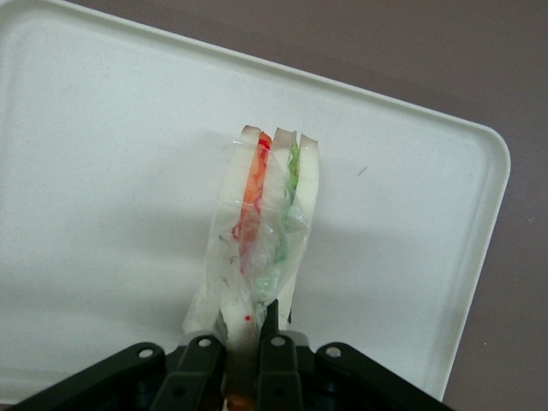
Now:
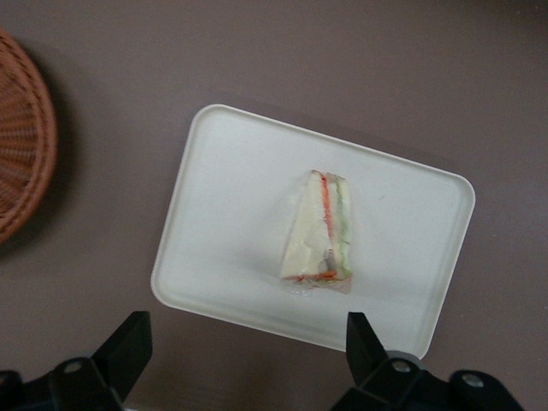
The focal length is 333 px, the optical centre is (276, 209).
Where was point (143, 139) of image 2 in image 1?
out of view
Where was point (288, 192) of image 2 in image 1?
[199, 169]
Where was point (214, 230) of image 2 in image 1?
[63, 249]
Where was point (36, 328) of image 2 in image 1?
out of view
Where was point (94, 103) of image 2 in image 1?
out of view
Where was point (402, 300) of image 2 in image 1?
[398, 332]
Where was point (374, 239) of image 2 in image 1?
[353, 241]
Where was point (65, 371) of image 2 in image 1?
on the gripper
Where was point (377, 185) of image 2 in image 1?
[354, 149]
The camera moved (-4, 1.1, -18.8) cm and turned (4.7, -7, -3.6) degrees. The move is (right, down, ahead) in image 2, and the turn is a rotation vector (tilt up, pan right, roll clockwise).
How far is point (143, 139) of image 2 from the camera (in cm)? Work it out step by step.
Same point in image 1: out of view, so can't triangulate
Depth by eye ~ 42.0 cm
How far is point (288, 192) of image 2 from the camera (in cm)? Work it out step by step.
Same point in image 1: (199, 169)
Lens distortion: small
With the camera's turn undone = (199, 169) rotated by (-4.7, 7, 3.6) degrees = (243, 194)
Parallax in x = 243 - 288 = -45 px
Pixels from centre = 243 - 276 = -33 px
Depth = (focal length * move right - pixels from centre * move ahead) / parallax = (333 * (-4) - (-33) * (-18.8)) / (-45) = (-1332 - 620.4) / (-45) = -1952.4 / (-45) = 43.4 cm
